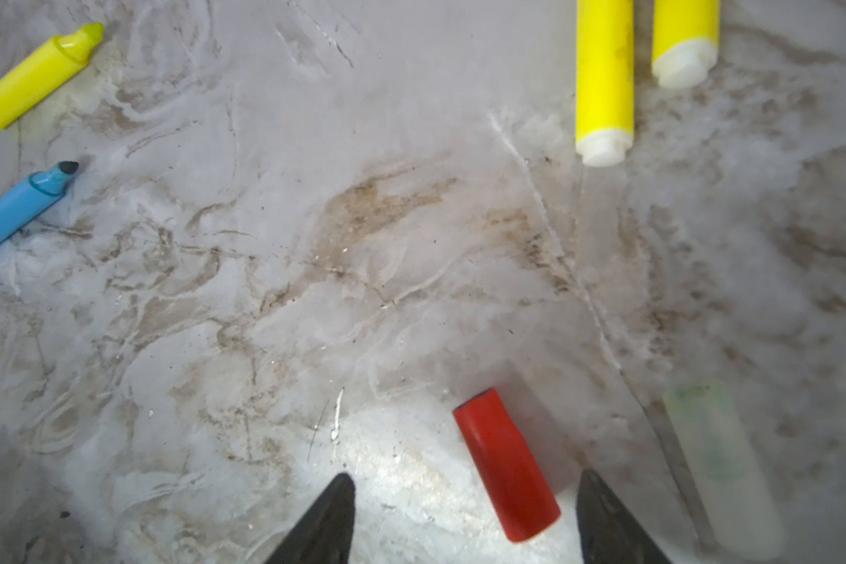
How far should I advance the hand so its fingertips are level with the blue pen at pixel x=43, y=188?
(1) 7 cm
(2) 14 cm
Answer:
(2) 14 cm
Give the up/down error between the gripper's forward axis and the blue pen at pixel x=43, y=188, measured in the wrist camera view.
(1) 4 cm up
(2) 4 cm down
Answer:
(1) 4 cm up
Operator question: is the red cap at pixel x=512, y=477 on the right of the gripper?
(1) Yes
(2) No
Answer:
(1) Yes
